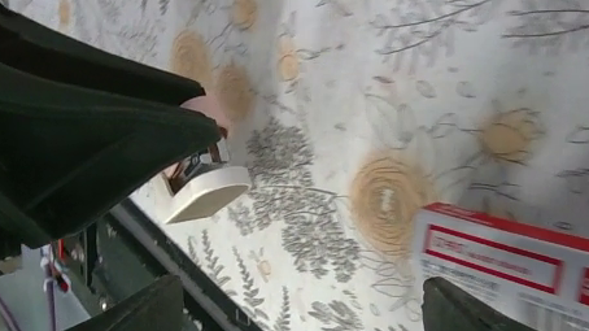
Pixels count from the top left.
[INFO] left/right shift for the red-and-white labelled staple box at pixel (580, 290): right: 7.4cm
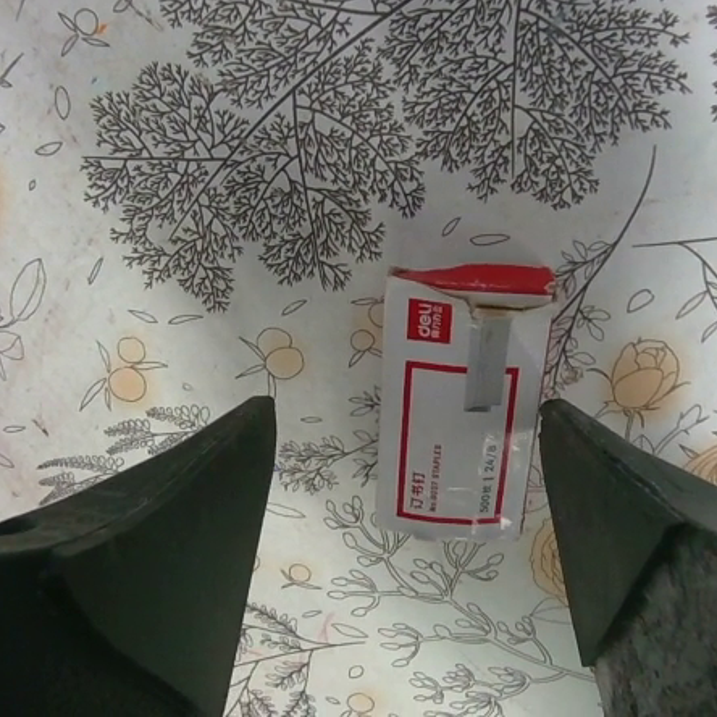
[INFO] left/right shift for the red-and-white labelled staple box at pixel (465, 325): right: 1.4cm
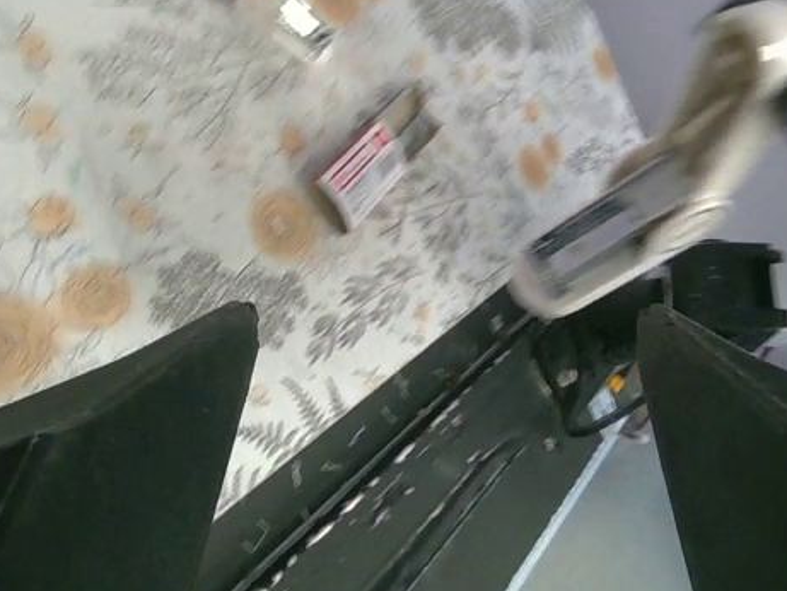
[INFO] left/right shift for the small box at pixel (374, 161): left: 4.7cm
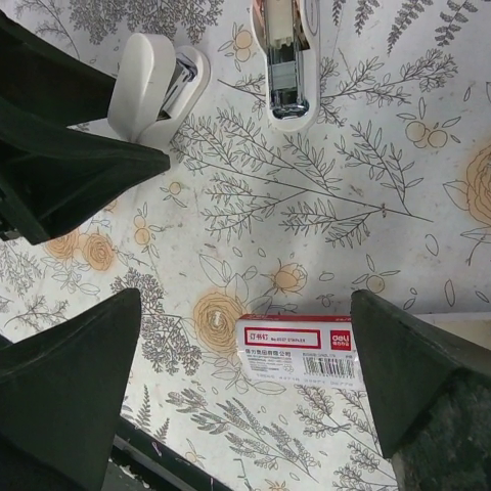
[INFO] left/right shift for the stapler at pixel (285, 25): right: 1.9cm
